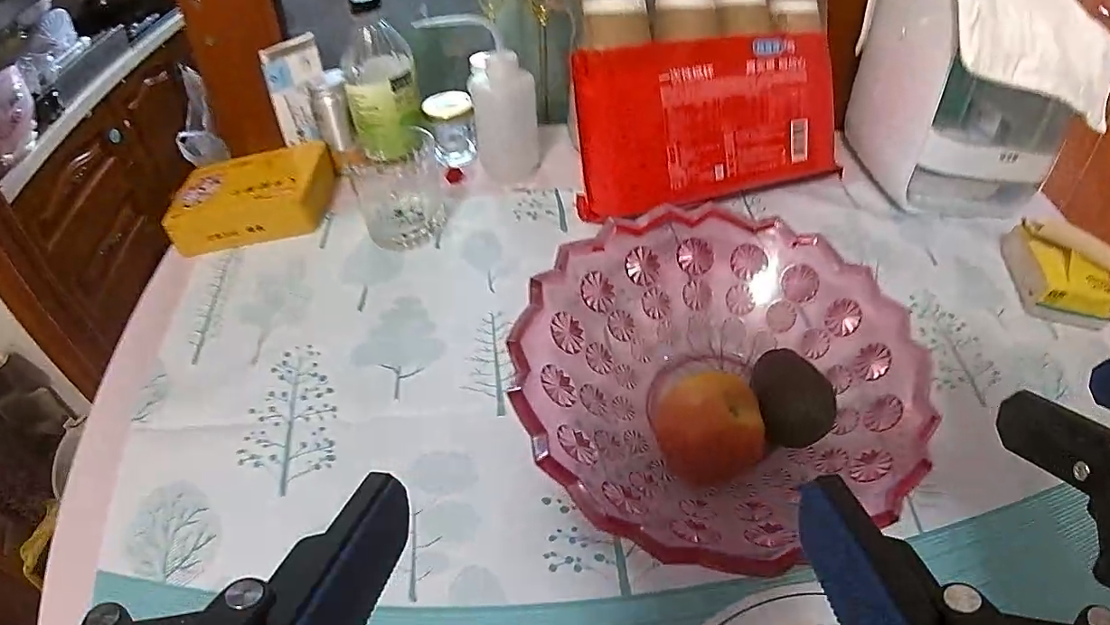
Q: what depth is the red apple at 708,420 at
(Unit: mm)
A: about 312 mm
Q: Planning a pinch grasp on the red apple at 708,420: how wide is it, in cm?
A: about 6.6 cm
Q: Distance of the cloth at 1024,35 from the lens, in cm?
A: about 35.1 cm
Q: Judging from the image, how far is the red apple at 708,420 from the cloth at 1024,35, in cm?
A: about 47.6 cm
